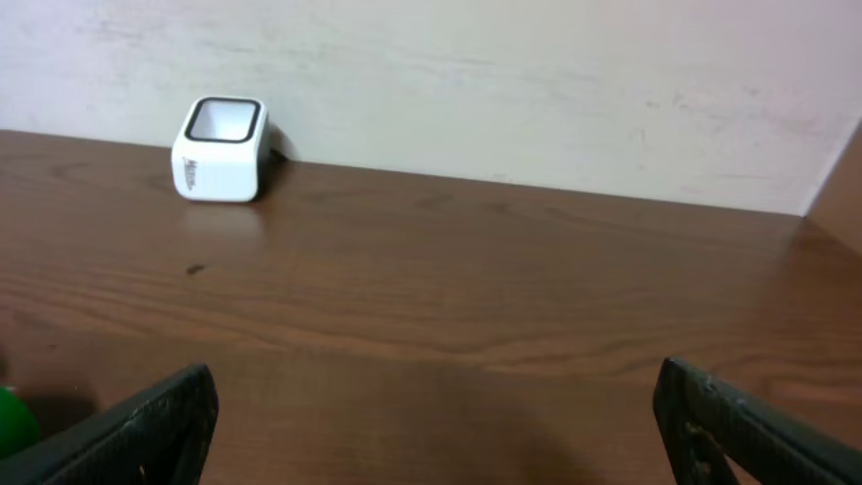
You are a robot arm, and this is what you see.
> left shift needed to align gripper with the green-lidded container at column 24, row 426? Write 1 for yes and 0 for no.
1
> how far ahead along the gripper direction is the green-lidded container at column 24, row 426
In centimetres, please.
8.2
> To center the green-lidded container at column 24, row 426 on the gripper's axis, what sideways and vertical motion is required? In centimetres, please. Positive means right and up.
(-19.7, -10.0)
